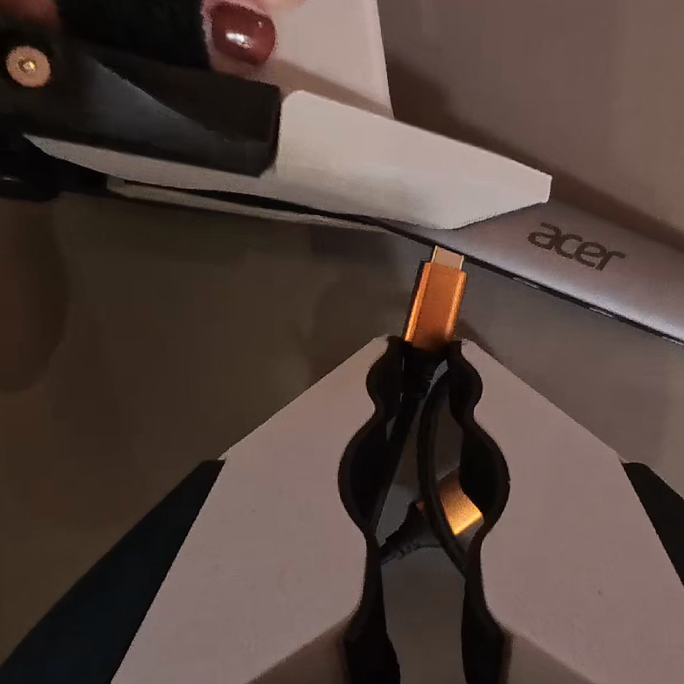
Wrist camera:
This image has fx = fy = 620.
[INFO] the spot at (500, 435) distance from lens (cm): 9.8
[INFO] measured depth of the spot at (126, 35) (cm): 11.4
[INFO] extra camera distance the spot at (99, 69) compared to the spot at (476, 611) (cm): 3.7
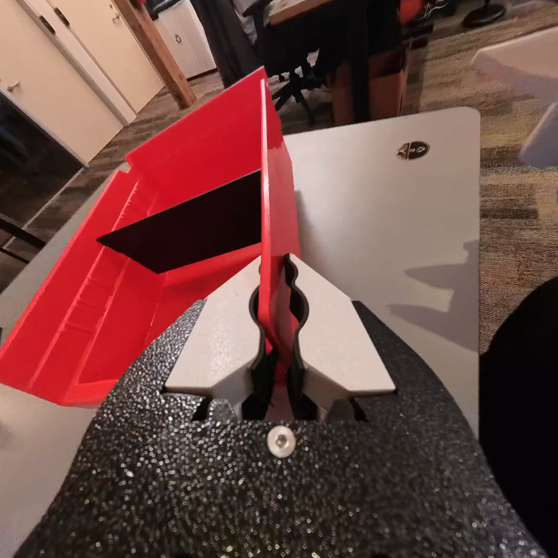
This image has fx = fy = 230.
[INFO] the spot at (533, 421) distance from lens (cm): 14.5
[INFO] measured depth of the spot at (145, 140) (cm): 295.4
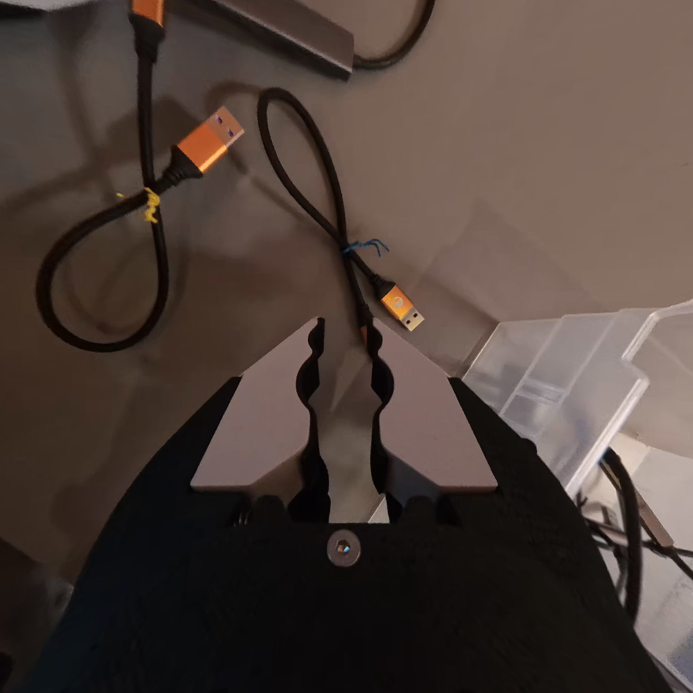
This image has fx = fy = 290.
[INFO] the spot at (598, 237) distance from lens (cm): 20.8
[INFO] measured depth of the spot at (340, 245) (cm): 16.9
